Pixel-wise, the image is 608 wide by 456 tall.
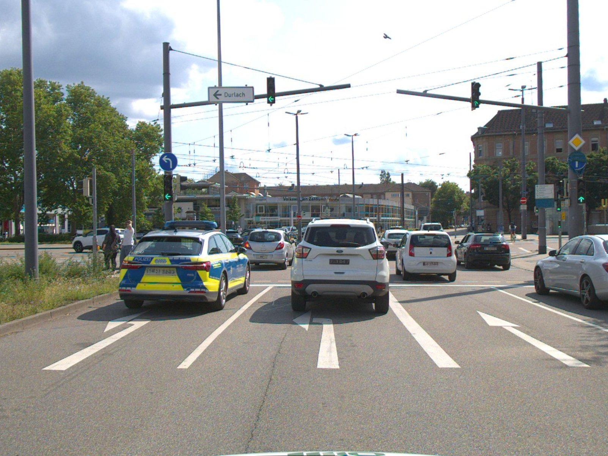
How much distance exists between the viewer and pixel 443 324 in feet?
32.7

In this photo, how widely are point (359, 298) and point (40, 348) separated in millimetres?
5194

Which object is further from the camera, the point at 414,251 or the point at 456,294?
the point at 414,251

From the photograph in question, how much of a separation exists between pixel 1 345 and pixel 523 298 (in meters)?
10.8

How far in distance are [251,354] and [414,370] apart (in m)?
2.00

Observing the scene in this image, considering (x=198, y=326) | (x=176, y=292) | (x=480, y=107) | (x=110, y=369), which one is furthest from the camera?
(x=480, y=107)

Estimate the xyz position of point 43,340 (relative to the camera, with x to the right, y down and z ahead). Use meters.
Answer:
(-3.54, 1.46, 8.34)

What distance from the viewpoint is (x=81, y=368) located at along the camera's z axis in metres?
6.66

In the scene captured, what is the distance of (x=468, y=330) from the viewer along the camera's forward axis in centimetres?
940

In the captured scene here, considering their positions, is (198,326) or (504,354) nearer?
(504,354)

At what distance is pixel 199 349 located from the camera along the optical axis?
7.73 metres

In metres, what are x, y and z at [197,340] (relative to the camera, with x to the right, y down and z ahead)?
(-1.45, 1.46, 8.38)

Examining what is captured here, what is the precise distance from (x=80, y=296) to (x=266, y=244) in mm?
11468

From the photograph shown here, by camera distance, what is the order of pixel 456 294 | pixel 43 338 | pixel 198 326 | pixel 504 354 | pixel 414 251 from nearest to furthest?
pixel 504 354
pixel 43 338
pixel 198 326
pixel 456 294
pixel 414 251

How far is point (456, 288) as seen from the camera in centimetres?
1636

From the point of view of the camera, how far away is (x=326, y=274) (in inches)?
413

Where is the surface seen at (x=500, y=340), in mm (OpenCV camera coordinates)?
(2746, 1499, 8584)

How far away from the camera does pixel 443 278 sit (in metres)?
19.5

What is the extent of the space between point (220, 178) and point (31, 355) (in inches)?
798

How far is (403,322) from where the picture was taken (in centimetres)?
1018

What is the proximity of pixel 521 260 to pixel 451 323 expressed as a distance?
21.3 m

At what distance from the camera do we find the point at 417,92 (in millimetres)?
20702

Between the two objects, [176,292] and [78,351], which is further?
[176,292]
